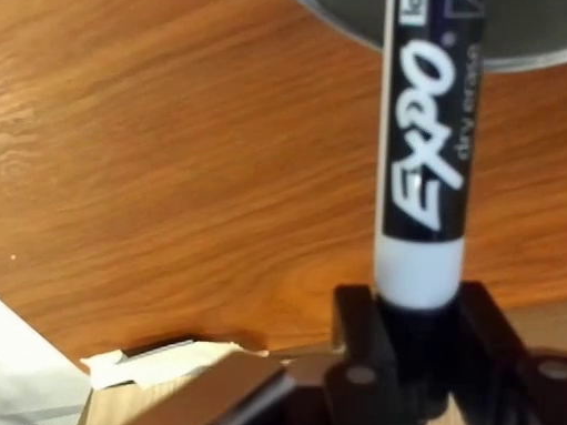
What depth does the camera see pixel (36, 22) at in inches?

10.5

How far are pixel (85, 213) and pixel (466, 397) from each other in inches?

8.4

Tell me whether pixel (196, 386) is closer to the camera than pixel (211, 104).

yes

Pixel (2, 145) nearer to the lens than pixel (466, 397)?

no

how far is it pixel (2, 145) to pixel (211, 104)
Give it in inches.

3.6

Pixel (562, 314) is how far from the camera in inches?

11.8

